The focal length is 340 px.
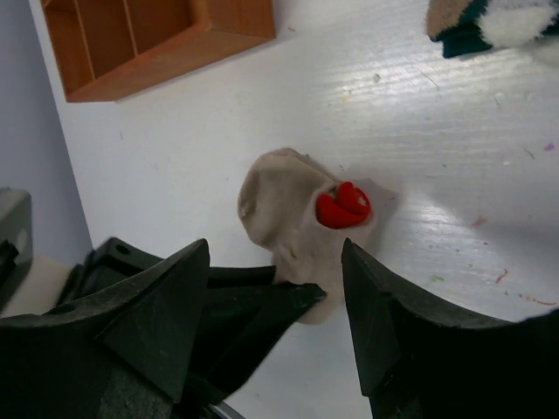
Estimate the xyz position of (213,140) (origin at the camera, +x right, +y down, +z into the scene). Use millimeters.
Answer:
(-60, -55, 282)

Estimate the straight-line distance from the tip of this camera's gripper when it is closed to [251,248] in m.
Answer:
0.138

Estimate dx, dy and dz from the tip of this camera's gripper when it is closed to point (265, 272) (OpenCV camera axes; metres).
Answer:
(-0.007, 0.020, 0.053)

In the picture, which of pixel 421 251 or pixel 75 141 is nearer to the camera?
pixel 421 251

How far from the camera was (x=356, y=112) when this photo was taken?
0.614 ft

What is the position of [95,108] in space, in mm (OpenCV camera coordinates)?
(-244, -127, 436)

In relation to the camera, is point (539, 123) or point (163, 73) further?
point (163, 73)

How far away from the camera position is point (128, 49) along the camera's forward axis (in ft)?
1.019

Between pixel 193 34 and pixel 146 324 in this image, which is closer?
pixel 146 324

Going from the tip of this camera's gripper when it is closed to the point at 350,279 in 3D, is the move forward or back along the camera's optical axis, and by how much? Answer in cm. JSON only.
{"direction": "back", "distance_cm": 2.4}

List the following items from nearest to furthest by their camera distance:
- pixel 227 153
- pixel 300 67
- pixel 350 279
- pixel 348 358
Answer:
1. pixel 350 279
2. pixel 300 67
3. pixel 348 358
4. pixel 227 153

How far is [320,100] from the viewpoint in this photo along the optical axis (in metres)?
0.202

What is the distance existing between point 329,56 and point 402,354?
16.6 centimetres

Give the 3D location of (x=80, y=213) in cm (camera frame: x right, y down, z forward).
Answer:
(-36.7, 1.0, 60.8)

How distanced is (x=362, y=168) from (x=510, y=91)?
0.256 ft

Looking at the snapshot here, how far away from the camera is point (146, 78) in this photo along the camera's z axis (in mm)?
280

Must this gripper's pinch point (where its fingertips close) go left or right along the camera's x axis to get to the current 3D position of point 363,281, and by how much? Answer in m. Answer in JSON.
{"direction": "right", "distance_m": 0.029}

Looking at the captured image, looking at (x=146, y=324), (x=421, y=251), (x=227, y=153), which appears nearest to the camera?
(x=146, y=324)

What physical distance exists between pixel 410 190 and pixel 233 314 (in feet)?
0.373

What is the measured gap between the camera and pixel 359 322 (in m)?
0.111

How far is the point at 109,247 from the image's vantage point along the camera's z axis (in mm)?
177

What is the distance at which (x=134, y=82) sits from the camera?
0.295 meters

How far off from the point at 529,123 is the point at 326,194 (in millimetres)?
94

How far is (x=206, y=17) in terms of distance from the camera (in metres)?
0.180

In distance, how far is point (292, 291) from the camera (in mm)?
196

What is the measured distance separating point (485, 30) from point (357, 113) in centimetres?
7.4

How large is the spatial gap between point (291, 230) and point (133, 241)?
0.311 m
